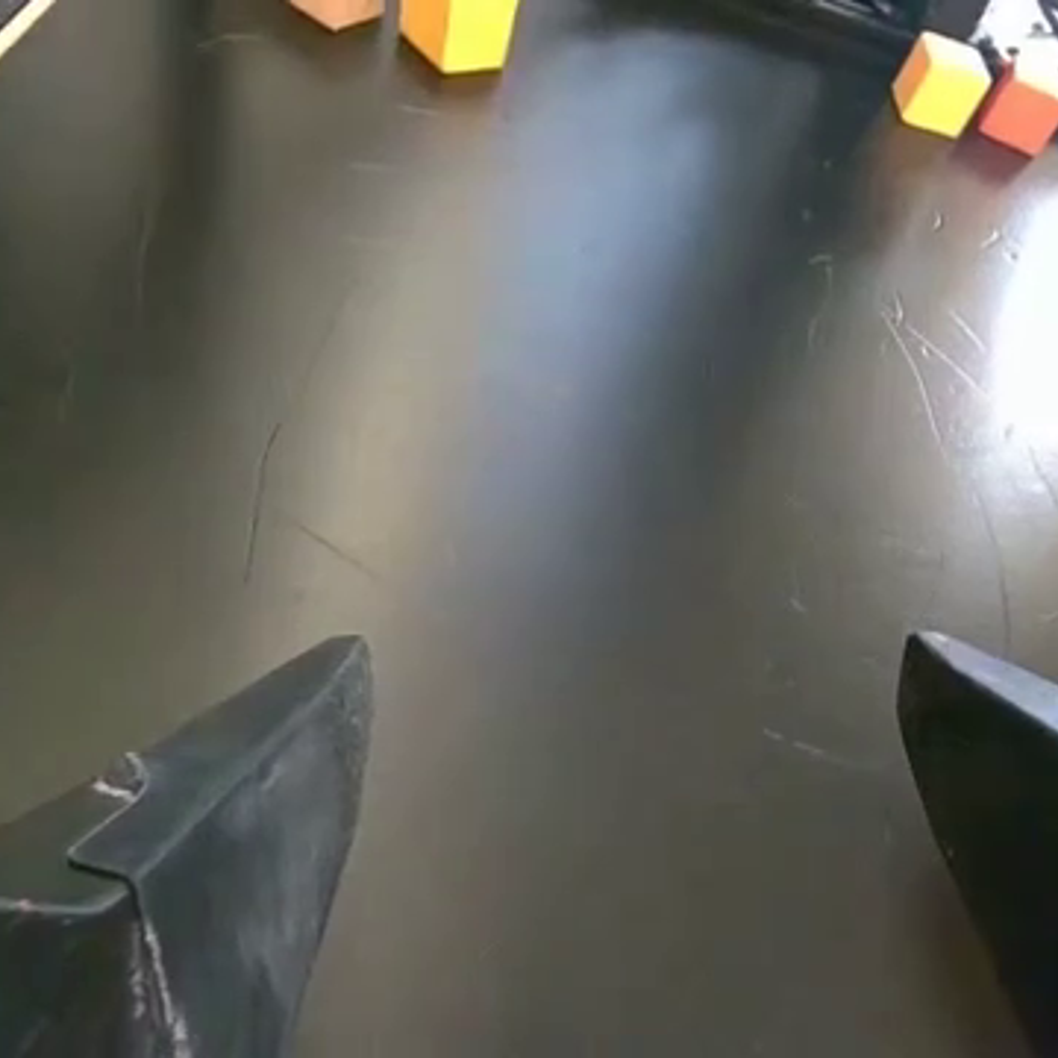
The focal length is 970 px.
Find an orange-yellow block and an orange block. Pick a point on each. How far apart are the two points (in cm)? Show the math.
Orange-yellow block: pixel (941, 83), depth ≈ 43.8 cm
Orange block: pixel (1033, 92), depth ≈ 44.8 cm
Gap in the image plane ≈ 4.7 cm
Depth gap = 44.8 − 43.8 = 1.0 cm
Total distance = √(gap in the image plane² + depth gap²) = √(4.7² + 1.0²) = 4.8 cm
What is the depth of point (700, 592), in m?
0.241
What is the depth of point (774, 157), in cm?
39.6
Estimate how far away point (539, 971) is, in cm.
17.4
